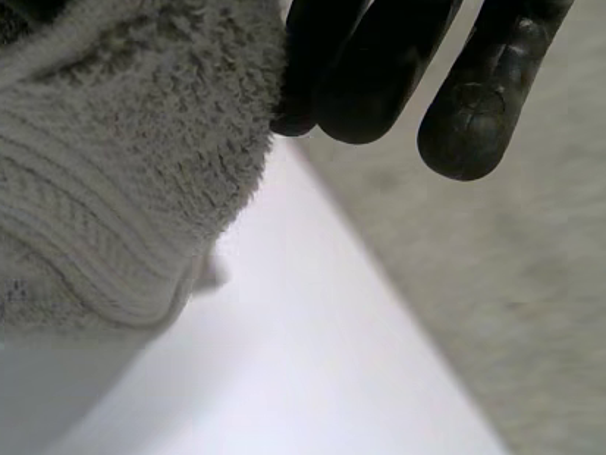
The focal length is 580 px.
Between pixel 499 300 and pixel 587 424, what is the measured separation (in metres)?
0.161

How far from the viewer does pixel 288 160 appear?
2.312 feet

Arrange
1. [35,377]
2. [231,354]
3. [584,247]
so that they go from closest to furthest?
[35,377], [231,354], [584,247]

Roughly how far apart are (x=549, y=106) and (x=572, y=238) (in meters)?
0.143

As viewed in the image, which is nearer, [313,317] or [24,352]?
[24,352]

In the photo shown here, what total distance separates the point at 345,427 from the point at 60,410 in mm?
253

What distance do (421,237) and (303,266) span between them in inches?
6.86

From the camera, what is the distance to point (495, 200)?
65.4 centimetres

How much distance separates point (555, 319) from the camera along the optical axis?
0.652 metres

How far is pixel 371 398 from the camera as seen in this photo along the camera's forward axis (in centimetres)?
56.5

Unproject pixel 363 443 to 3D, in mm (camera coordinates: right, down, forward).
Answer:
(52, 187, 521)

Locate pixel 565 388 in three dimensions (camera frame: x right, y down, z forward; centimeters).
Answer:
(28.9, 17.6, 66.1)

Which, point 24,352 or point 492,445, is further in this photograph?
point 492,445

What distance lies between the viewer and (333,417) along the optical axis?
51.4cm

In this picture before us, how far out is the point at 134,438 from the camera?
1.240 ft

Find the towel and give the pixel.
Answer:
(68, 169)

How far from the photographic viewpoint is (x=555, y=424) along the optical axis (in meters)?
0.673

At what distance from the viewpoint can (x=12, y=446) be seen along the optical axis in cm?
32.4
